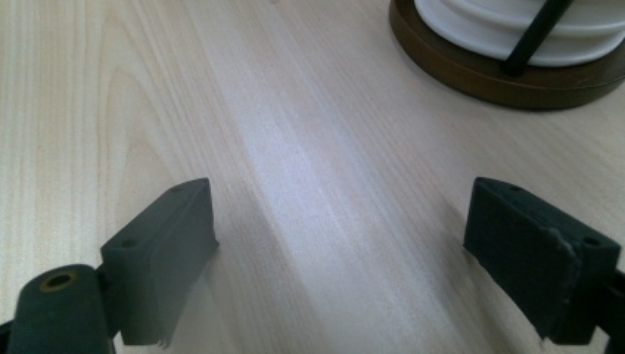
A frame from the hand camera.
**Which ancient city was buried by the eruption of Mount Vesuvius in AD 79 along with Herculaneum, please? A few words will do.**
Pompeii

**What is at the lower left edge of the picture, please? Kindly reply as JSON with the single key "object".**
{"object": "dark gripper finger"}

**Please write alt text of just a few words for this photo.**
Open gripper above a wooden-looking surface

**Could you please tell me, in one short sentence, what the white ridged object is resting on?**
The white ridged object is resting on a round brown base.

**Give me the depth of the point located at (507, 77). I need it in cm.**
Seen from the camera, the point located at (507, 77) lies at a depth of 11.8 centimetres.

